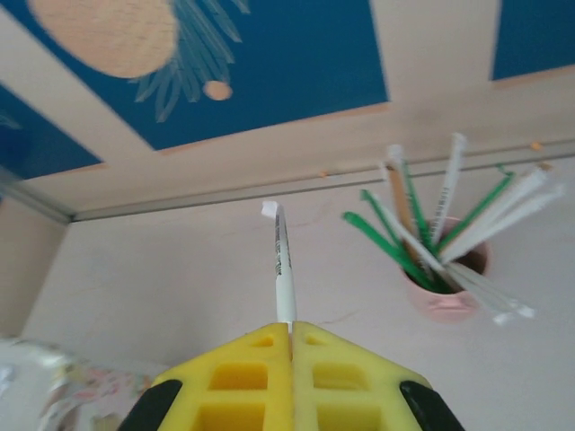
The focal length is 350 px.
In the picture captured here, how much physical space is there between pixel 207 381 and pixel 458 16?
44.9 cm

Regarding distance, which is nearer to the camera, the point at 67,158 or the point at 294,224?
the point at 294,224

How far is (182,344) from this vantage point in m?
0.575

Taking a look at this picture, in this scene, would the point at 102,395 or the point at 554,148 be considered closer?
the point at 102,395

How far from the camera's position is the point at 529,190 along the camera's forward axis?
0.306 meters

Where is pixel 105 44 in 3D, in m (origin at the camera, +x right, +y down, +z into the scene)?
(-0.234, -0.223, 0.455)

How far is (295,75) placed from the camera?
47.0cm

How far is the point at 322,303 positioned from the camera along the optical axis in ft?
1.713

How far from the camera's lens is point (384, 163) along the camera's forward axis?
356 millimetres

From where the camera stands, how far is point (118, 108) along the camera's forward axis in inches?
21.87

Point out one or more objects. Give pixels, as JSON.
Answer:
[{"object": "wrapped straw", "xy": [283, 260]}]

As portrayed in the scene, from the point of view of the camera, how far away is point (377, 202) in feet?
1.188

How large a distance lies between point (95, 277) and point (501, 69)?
2.586 feet

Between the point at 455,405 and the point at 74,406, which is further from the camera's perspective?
the point at 455,405

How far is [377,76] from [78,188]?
26.71 inches

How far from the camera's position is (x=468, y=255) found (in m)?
0.401

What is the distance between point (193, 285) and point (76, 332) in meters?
0.265

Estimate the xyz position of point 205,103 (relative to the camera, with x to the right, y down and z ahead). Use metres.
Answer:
(-0.121, -0.168, 0.530)
